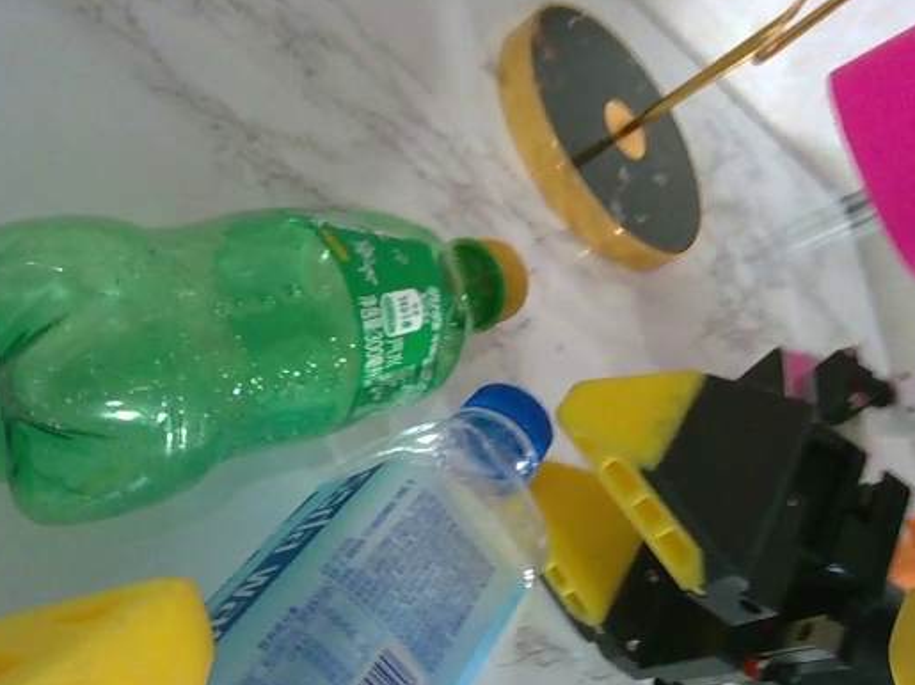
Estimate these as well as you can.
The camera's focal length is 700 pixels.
Q1. If this photo were placed immediately to the left of another photo, would the green bottle seen at 148,354 be closer to the join than to this photo's outer edge?
A1. no

Q2. After swapping the green bottle seen at 148,354 with the blue-capped bottle seen at 358,627, is the green bottle seen at 148,354 on the left or right side of the blue-capped bottle seen at 358,627, as seen by the camera?
A2. right

